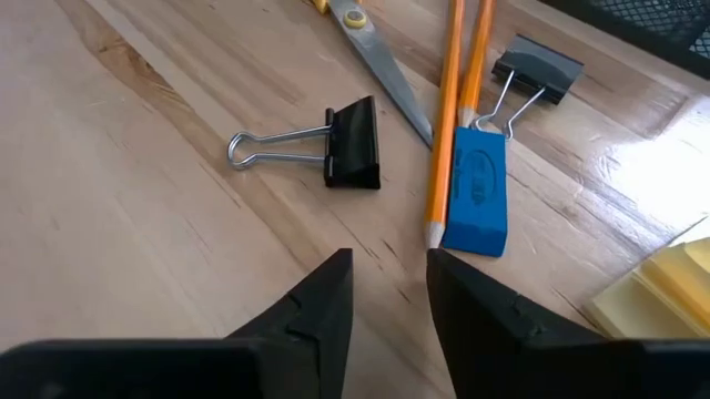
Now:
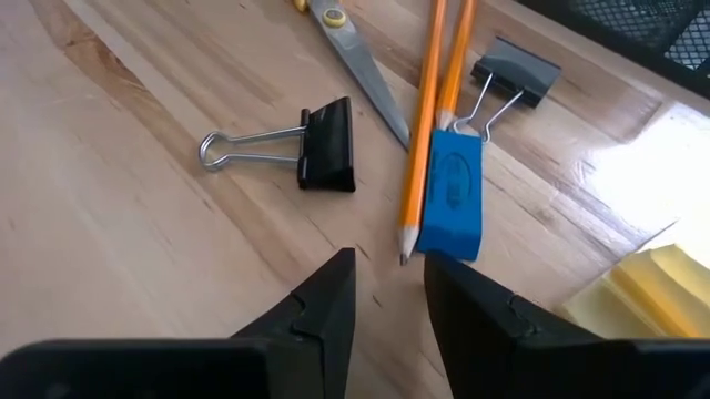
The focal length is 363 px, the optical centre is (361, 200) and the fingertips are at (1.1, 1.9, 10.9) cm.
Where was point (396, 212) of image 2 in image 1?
[422, 208]
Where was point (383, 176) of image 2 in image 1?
[408, 173]
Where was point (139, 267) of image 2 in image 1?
[174, 262]
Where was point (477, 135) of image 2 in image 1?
[500, 133]
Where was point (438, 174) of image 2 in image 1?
[462, 171]
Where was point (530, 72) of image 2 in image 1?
[552, 69]
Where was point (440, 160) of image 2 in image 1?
[464, 157]
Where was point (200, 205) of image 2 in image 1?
[229, 203]
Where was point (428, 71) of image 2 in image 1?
[449, 70]
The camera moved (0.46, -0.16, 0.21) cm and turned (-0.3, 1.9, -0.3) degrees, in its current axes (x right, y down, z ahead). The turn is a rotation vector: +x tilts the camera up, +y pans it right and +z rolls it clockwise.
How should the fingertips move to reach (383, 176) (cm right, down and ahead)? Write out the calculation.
In image 1: (408, 173)
Lens distortion: small
Without the rotation = (408, 173) rotated by (0.3, -1.9, 0.3) degrees = (396, 171)
Shift in x = 396 − 383 = 13 px
Pixels from centre = 396 − 361 = 35 px
Depth = (focal length × move right − pixels from centre × move ahead) ÷ shift = (363 × 0.46 − 35 × 0.21) ÷ 13 = (166.98 − 7.35) ÷ 13 = 159.63 ÷ 13 = 12.3 cm
Right of the camera = (x − centre x) × depth ÷ focal length = (383 − 361) × 12.3 ÷ 363 = 0.7 cm
Down from the camera = (y − centre y) × depth ÷ focal length = (176 − 200) × 12.3 ÷ 363 = -0.8 cm
From the fingertips = (right, down, depth) − fingertips = (0.7, -0.8, 12.3) − (1.1, 1.9, 10.9) = (-0.4, -2.7, 1.4) cm
Would closing now pinch that exact spot? no
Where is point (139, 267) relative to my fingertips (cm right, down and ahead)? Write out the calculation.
In image 1: (174, 262)
Lens distortion: small, but there's too little parallax to triangulate reliably
Estimated depth ≈ 10.6 cm
Right of the camera = (x − centre x) × depth ÷ focal length = (139 − 361) × 10.6 ÷ 363 = -6.5 cm
Down from the camera = (y − centre y) × depth ÷ focal length = (267 − 200) × 10.6 ÷ 363 = 2.0 cm
From the fingertips = (right, down, depth) − fingertips = (-6.5, 2.0, 10.6) − (1.1, 1.9, 10.9) = (-7.6, 0.1, -0.3) cm
Would closing now pinch that exact spot? no
